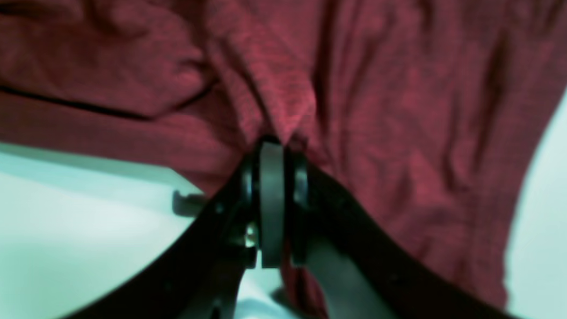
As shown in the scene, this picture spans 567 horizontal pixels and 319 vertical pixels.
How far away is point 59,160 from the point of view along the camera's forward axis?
15.4cm

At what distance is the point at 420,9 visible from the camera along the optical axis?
0.158 metres

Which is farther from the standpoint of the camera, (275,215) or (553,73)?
(553,73)

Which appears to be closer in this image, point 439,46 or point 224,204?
point 224,204

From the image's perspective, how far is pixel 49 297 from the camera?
0.501 ft

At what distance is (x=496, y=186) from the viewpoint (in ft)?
0.521

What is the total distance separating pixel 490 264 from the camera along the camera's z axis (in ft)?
0.514

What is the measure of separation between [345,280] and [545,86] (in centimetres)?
16.7

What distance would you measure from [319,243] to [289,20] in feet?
0.403

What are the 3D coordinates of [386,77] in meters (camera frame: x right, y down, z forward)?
(0.054, -0.043, 0.158)

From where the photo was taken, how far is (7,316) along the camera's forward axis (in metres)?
0.152

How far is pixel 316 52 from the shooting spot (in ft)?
0.523

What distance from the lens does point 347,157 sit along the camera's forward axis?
155 mm

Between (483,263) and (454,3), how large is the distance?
0.456ft

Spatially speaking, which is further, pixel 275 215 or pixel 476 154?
pixel 476 154

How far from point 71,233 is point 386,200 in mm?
170

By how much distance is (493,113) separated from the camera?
15.8 centimetres

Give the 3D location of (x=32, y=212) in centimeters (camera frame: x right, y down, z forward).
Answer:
(-13.6, 2.9, 15.5)

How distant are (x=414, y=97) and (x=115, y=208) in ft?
0.558

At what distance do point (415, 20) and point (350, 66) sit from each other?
0.136ft

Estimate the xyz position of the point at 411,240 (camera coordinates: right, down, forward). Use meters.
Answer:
(0.068, 0.043, 0.155)
